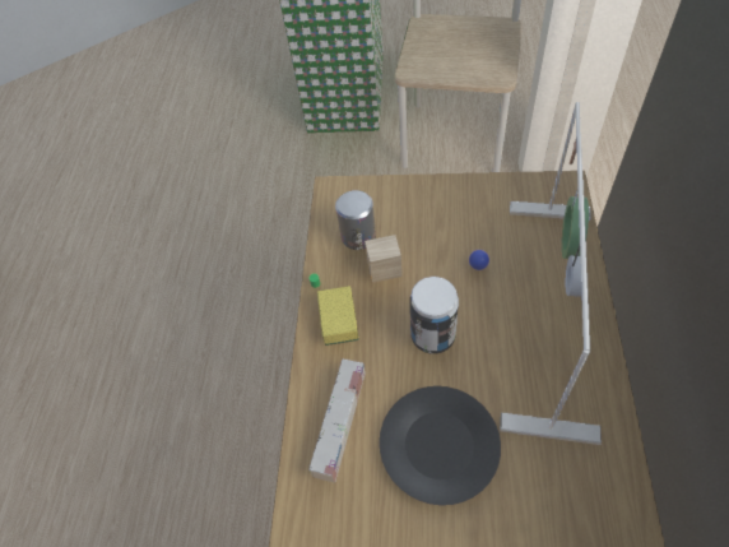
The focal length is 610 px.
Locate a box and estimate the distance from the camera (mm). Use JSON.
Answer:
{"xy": [338, 421], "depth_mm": 1027}

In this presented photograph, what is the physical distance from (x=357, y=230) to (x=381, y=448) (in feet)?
1.384

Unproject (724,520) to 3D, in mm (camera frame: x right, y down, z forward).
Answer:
(517, 355, 903)

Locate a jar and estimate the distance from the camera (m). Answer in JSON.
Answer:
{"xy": [433, 315], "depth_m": 1.015}

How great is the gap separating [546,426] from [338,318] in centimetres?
40.4

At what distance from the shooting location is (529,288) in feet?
3.907

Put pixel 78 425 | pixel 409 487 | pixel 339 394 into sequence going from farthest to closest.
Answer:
pixel 78 425 > pixel 339 394 > pixel 409 487

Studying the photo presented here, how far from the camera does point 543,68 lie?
80.96 inches

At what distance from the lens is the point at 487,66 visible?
2.229 metres

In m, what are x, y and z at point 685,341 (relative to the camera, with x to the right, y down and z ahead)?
(0.528, 0.111, 1.027)

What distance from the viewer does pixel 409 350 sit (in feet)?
3.736

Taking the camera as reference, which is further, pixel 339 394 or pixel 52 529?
pixel 52 529

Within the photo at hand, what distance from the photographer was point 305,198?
100.76 inches

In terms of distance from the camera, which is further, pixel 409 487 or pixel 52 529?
pixel 52 529

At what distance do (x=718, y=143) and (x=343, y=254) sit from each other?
686mm

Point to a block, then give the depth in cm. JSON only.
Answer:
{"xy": [384, 258], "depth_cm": 116.8}

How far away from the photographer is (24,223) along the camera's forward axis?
2.609 meters

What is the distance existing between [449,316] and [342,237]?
0.335m

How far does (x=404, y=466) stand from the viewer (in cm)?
101.3

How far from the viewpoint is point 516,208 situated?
1.287 metres
